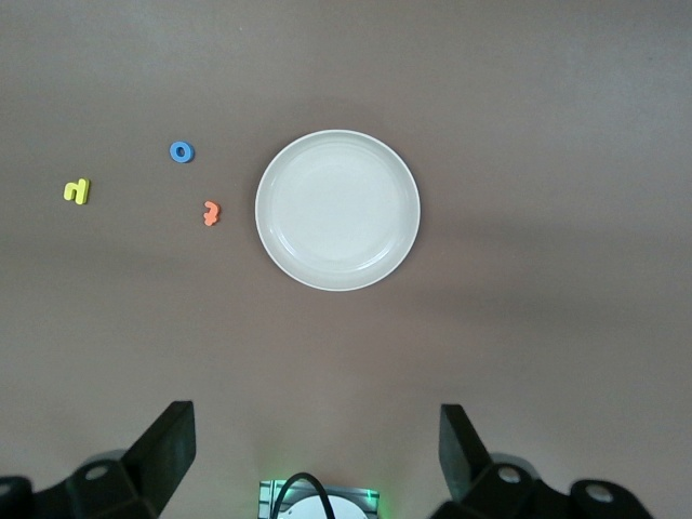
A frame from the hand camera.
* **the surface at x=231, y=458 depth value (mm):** 664
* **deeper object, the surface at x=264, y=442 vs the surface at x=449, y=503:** surface at x=264, y=442
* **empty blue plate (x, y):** Not in frame.
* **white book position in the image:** No white book in view.
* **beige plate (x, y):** x=338, y=211
